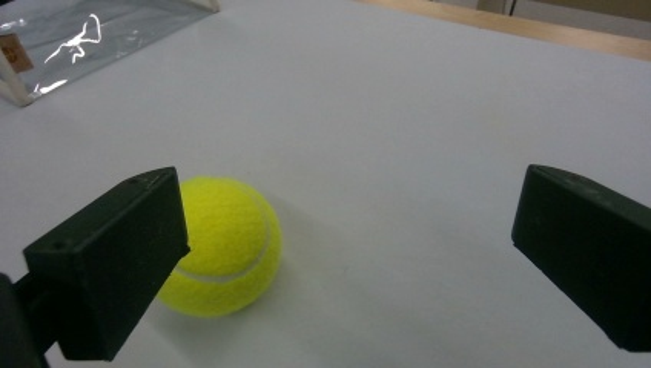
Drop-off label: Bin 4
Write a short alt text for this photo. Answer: Yellow tennis ball on a white table
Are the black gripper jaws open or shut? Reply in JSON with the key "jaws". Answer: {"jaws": "open"}
Which one is more distant from the lens: the spot at 102,213 or the spot at 42,85? Format: JSON Answer: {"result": "spot at 42,85"}
The ball near 226,246: how much farther than the spot at 521,239? In cm, please. Format: JSON Answer: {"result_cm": 5.1}
How far back from the lens is the spot at 211,140? In cm, please. Format: JSON Answer: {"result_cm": 26.9}
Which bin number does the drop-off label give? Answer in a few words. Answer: Bin 4
Which would the camera see as farther away: the spot at 598,16 or the spot at 112,246? Format: JSON Answer: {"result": "spot at 598,16"}
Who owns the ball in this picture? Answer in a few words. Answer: Can't tell from the photo
